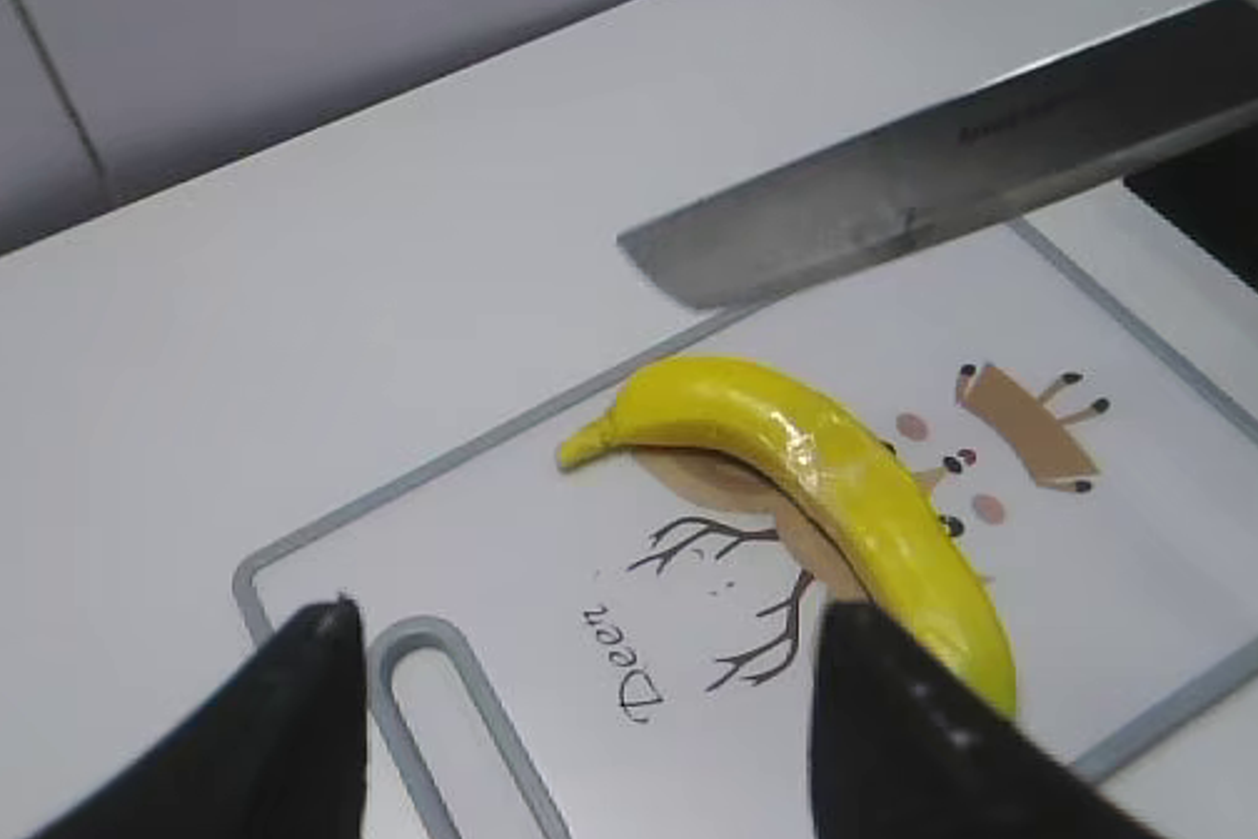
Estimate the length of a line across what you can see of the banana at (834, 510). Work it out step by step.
Real size ≈ 14.9 cm
Endpoints: (620, 391), (986, 595)
Size in pixels = √((986 - 620)² + (595 - 391)²) = 419 px
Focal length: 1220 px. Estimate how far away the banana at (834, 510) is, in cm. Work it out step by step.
Depth = focal length · real size / size in pixels = 1220 · 14.9 / 419 = 43.4 cm
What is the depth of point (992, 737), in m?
0.092
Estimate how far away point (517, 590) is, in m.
0.450
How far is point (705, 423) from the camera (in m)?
0.455
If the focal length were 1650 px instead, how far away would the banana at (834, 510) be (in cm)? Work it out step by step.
Depth = focal length · real size / size in pixels = 1650 · 14.9 / 419 = 58.7 cm
